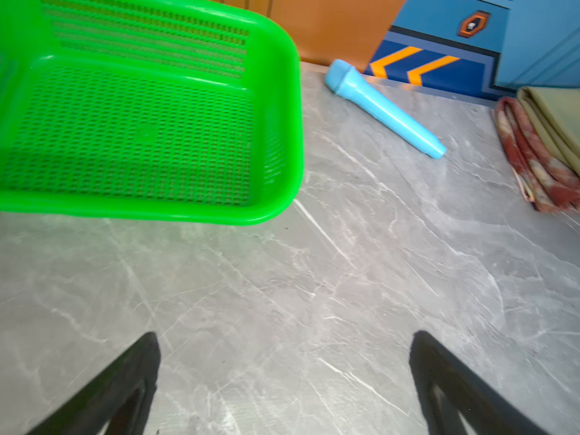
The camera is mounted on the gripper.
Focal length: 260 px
Does the light-blue tube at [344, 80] lie left or right of the jaws?
A) right B) left
Answer:
A
Ignoring left-right and up-down, how far ahead of the fingers along the gripper's pointing direction is the light-blue tube?
A) 38.8 centimetres B) 76.2 centimetres
Answer:
A
